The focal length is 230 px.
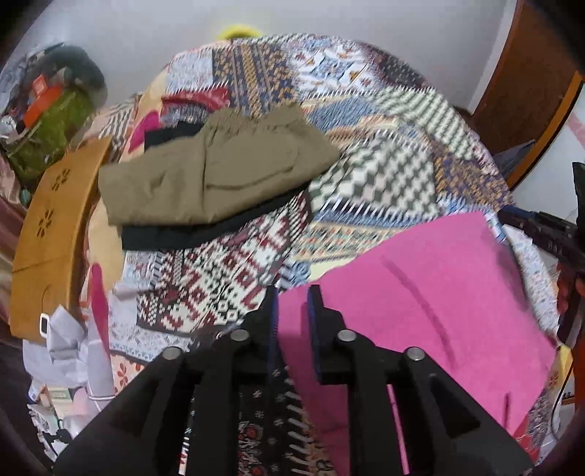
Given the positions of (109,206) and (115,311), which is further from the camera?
(109,206)

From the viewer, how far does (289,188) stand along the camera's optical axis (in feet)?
0.87

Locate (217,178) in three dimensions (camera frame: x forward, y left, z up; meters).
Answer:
(0.281, 0.101, 0.077)

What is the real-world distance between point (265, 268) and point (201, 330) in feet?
0.30

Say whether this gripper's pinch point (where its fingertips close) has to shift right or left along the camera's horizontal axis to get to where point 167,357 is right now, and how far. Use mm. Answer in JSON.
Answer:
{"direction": "left", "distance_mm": 44}

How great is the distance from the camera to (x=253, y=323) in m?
0.09

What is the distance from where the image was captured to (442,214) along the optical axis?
0.26m

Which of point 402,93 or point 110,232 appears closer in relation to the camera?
point 110,232

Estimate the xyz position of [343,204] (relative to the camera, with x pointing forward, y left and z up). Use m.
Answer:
(0.204, -0.046, 0.029)

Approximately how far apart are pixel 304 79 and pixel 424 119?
0.949ft

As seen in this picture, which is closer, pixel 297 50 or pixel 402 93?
pixel 402 93

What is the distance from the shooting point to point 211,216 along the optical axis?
0.26 metres

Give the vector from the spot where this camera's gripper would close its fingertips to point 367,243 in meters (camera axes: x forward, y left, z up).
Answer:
(0.077, -0.071, 0.028)

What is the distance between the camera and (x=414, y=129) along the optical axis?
282 millimetres

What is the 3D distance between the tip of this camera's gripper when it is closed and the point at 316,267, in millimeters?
61

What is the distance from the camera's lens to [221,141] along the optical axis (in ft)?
1.02

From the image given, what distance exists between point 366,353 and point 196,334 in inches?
7.52

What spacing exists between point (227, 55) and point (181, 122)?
246 millimetres

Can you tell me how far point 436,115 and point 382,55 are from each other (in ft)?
0.75

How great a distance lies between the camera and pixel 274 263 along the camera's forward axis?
214mm

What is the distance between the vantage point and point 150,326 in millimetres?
203

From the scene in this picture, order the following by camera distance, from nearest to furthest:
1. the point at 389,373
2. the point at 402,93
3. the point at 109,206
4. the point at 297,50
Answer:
the point at 389,373
the point at 109,206
the point at 402,93
the point at 297,50

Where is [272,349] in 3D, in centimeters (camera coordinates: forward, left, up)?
(7.8, 0.8, -4.3)

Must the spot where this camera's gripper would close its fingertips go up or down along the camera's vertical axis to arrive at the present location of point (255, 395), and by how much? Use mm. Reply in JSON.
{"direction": "down", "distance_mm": 80}

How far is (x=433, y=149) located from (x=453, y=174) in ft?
0.17

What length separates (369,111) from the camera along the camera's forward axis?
301 mm

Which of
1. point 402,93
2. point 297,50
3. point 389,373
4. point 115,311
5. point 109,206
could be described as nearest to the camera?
point 389,373
